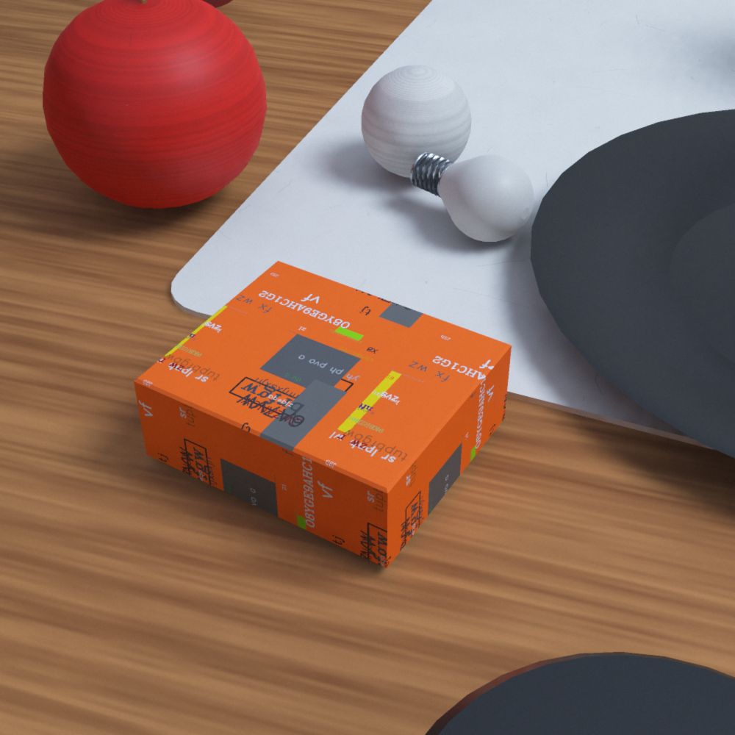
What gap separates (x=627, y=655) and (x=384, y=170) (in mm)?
332

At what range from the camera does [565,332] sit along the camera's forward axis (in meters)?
0.352

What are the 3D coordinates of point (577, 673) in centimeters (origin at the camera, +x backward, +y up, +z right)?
(-14.6, -3.9, 2.7)

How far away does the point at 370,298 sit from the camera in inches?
13.47

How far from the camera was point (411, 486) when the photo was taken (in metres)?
0.294

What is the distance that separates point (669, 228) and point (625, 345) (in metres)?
0.082

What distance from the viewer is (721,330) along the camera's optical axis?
1.217 ft

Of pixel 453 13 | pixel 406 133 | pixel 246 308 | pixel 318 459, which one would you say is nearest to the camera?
pixel 318 459

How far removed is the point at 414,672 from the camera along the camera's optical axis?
278 mm

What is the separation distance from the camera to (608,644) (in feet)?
0.931

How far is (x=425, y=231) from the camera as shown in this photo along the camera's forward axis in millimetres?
424

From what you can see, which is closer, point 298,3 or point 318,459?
point 318,459

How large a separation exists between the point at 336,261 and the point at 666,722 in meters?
0.285

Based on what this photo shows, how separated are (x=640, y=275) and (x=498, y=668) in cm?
16.3

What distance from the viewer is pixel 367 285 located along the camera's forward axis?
1.305 feet

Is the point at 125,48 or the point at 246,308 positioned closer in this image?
the point at 246,308

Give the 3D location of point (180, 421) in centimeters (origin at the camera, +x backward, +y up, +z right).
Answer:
(-31.3, -1.5, -5.1)

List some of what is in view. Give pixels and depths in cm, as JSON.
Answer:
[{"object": "box", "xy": [326, 407], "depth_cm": 30.4}, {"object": "ball", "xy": [414, 117], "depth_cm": 42.3}]
